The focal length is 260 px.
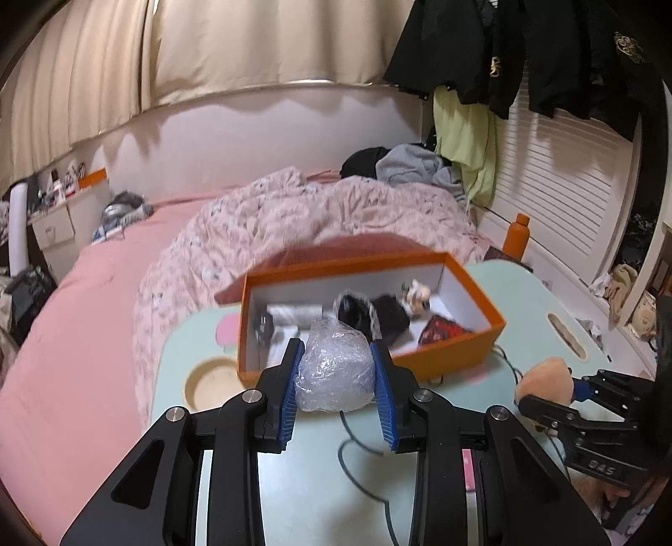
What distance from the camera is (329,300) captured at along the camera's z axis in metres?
0.312

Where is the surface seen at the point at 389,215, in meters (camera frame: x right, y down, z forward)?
(0.193, -0.233, 0.877)

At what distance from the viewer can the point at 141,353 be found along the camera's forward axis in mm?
435

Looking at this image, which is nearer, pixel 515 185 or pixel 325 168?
pixel 515 185

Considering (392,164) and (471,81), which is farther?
(392,164)

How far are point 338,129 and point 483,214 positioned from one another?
82.2 centimetres

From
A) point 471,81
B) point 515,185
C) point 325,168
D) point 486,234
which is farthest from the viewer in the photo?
point 325,168

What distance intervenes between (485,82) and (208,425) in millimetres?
974

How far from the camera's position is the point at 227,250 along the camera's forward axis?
70.5cm

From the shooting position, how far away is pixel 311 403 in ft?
0.304

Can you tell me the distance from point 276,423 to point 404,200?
38.95 inches

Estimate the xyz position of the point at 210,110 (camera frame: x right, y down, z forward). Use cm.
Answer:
(-61.1, -84.2, 96.5)

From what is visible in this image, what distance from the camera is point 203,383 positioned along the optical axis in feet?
0.808

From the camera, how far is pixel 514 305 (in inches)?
12.58

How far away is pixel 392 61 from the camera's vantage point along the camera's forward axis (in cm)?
89.6

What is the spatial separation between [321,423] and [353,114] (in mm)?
1361

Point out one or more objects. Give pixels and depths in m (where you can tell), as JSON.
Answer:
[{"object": "orange box", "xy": [445, 357], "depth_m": 0.208}, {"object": "plush toy", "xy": [546, 380]}, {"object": "pink bed", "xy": [105, 315]}, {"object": "black cable", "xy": [363, 447]}]

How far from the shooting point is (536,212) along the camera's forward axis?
67.4cm
